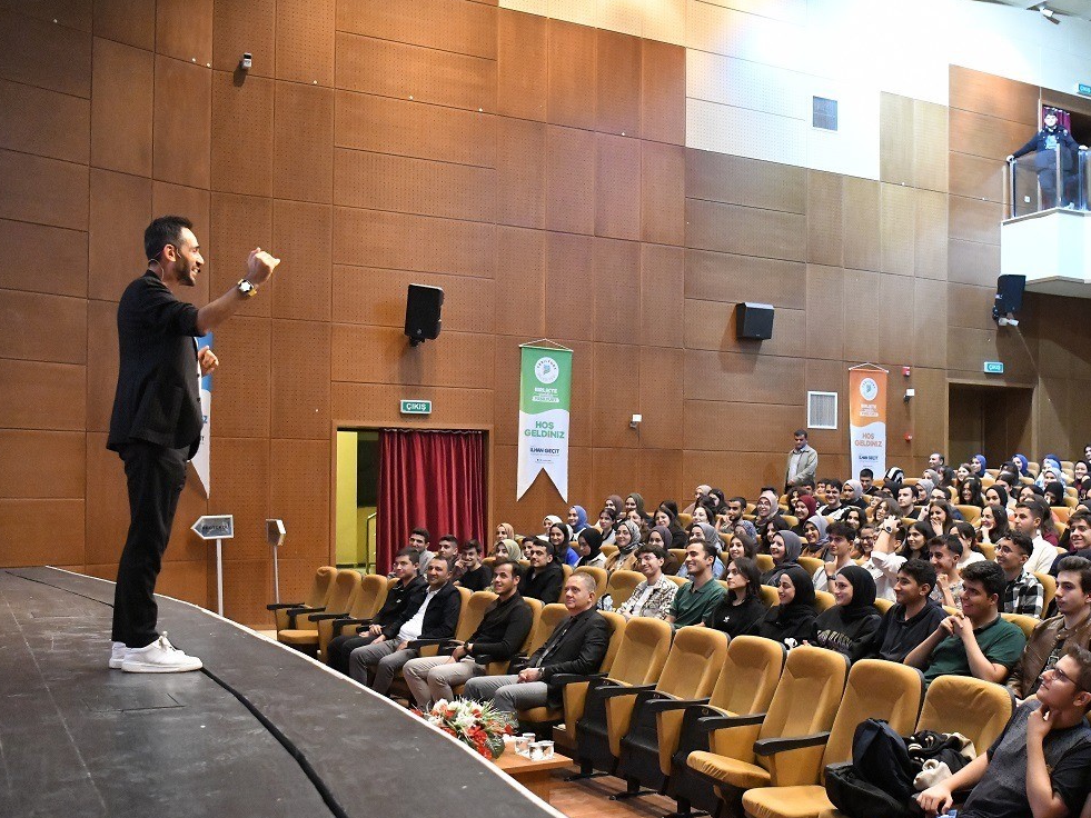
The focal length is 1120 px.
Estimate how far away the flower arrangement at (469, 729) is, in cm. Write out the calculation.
Endpoints: (433, 705), (504, 749)
Actual span ≈ 33.6 cm
Span in pixels = √((504 - 433)² + (749 - 705)²) = 84 px
Distance = focal length × actual span / span in pixels = 1120 × 33.6 / 84 = 448.0 cm
